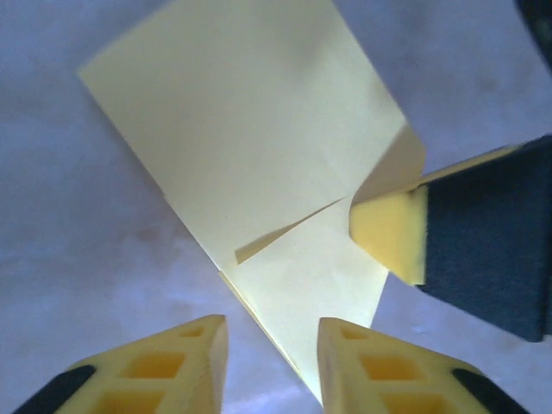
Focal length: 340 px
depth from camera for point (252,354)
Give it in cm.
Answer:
17
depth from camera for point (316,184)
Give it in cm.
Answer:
14
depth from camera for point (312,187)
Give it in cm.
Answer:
14
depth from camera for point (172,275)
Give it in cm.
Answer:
16
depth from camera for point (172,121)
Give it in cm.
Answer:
13
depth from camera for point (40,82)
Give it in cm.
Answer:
14
